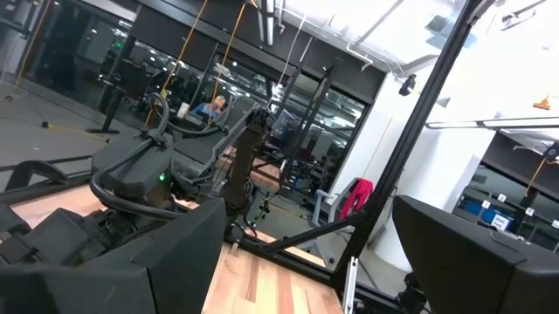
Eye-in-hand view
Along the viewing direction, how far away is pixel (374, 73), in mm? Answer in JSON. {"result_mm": 4832}
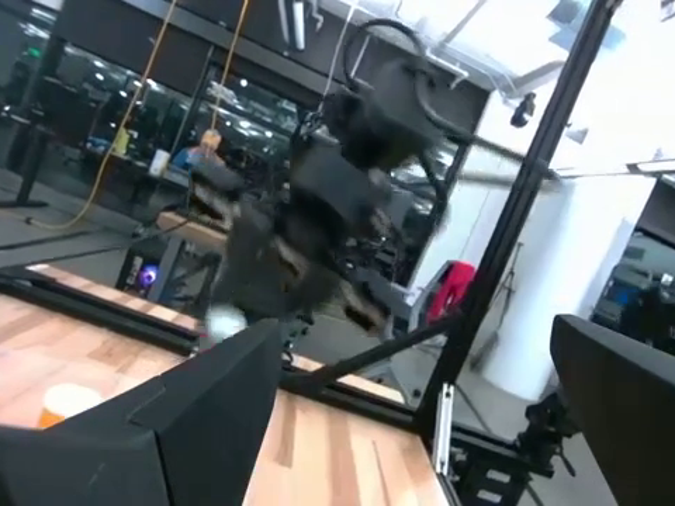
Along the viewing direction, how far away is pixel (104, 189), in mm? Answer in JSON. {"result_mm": 4152}
